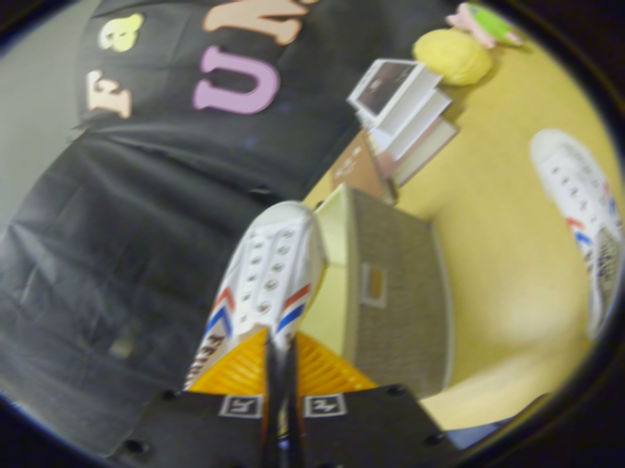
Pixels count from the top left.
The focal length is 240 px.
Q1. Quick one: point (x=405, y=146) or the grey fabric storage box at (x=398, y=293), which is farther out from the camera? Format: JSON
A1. {"result": "point (x=405, y=146)"}

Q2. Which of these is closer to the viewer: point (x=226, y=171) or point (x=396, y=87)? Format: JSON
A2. {"result": "point (x=396, y=87)"}

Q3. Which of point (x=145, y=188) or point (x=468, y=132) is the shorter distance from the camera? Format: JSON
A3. {"result": "point (x=468, y=132)"}

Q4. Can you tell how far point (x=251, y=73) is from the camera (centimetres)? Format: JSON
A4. {"result_cm": 69.4}

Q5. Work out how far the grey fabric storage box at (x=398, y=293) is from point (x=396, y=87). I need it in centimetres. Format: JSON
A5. {"result_cm": 38.9}

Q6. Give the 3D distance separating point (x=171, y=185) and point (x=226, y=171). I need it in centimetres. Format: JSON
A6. {"result_cm": 27.5}

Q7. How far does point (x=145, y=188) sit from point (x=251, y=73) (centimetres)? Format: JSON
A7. {"result_cm": 73.4}

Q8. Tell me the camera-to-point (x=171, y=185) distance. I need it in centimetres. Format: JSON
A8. {"result_cm": 94.9}

